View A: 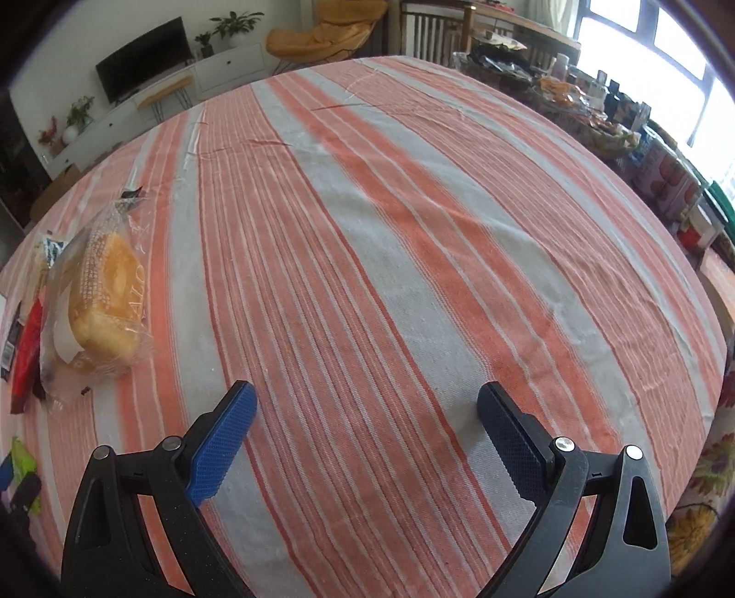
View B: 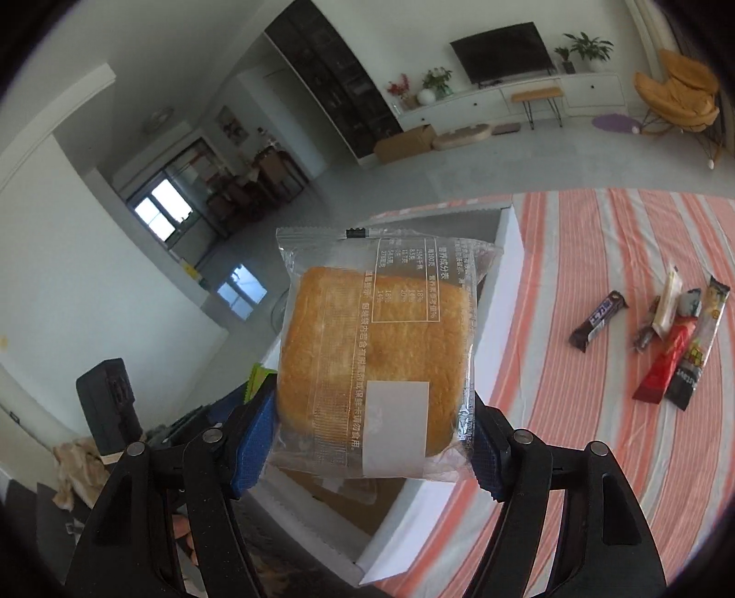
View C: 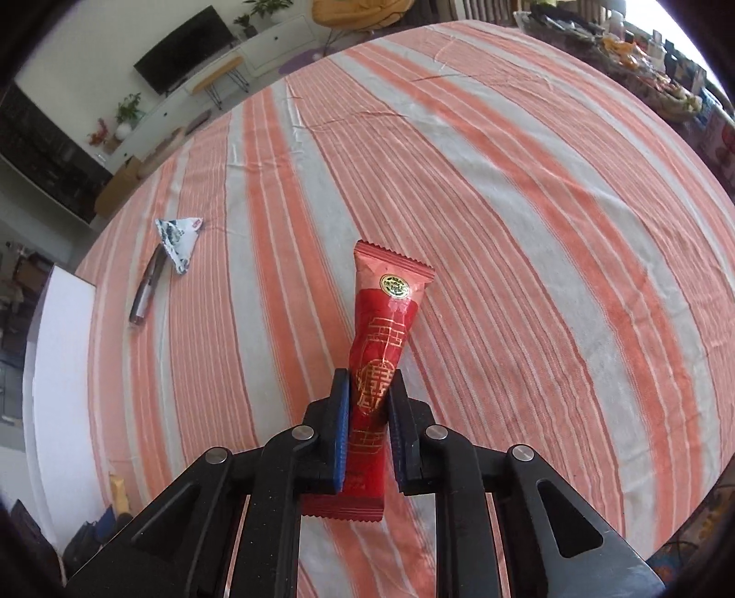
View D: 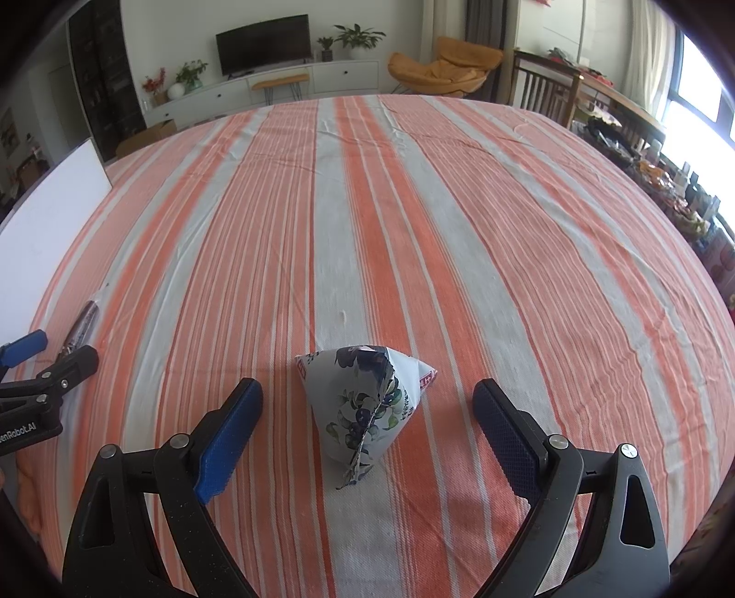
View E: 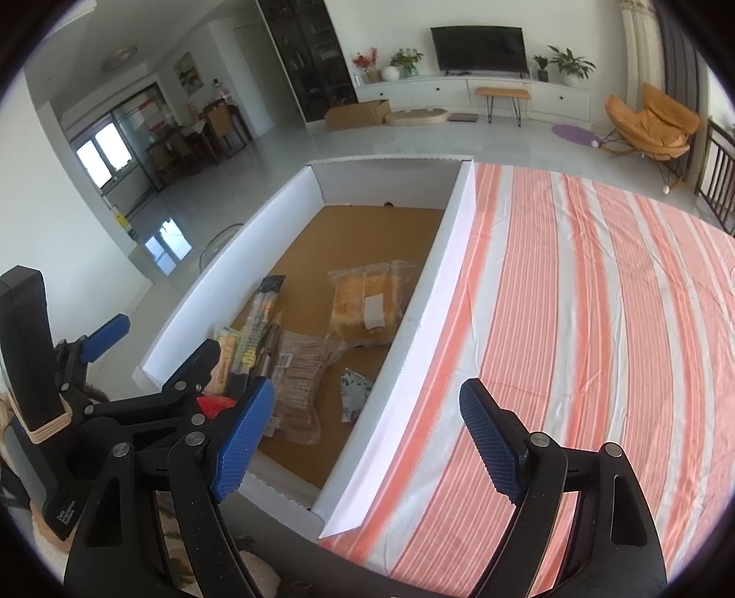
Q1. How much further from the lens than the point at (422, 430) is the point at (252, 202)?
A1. Approx. 181.4 centimeters

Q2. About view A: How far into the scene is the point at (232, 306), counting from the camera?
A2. Approx. 13.7 centimeters

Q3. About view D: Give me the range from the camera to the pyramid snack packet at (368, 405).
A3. Approx. 8.2 centimeters

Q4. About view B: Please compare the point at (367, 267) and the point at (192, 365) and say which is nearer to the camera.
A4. The point at (367, 267)

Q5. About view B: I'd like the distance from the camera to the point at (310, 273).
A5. Approx. 11.7 centimeters

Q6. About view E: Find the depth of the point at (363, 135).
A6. Approx. 231.7 centimeters

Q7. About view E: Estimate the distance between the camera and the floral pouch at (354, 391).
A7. Approx. 27.3 centimeters

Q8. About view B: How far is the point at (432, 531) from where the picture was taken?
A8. Approx. 21.7 centimeters

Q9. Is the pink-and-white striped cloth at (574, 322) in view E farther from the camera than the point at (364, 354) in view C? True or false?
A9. True

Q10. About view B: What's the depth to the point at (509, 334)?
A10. Approx. 33.0 centimeters

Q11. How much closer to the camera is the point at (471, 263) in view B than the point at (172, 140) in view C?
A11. 163.1 centimeters

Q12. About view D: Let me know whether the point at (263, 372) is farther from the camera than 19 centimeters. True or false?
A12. False

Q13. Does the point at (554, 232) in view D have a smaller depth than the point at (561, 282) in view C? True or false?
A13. False

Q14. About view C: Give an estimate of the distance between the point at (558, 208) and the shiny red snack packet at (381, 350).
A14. Approx. 14.9 centimeters

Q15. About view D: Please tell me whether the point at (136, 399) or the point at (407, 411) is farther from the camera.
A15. The point at (136, 399)

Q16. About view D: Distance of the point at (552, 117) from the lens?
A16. Approx. 124.3 centimeters

